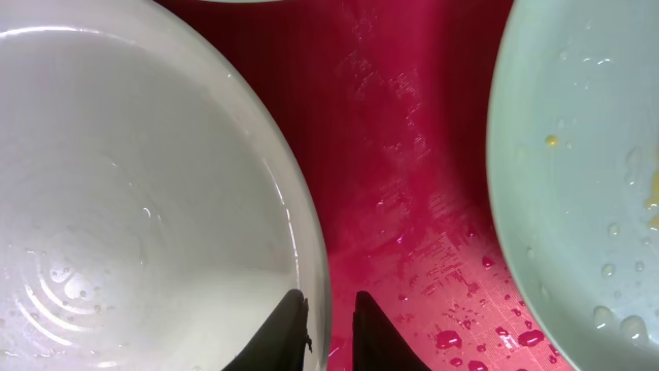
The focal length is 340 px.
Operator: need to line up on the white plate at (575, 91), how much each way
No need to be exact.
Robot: Needs 68 millimetres to the right and 57 millimetres up to point at the white plate at (575, 91).
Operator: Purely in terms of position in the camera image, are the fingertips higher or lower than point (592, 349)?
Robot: The fingertips are higher in the camera image.
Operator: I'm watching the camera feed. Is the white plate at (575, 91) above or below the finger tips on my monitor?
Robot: The white plate at (575, 91) appears above the finger tips in the picture.
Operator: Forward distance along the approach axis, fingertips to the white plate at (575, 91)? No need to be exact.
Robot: Approx. 21 millimetres.
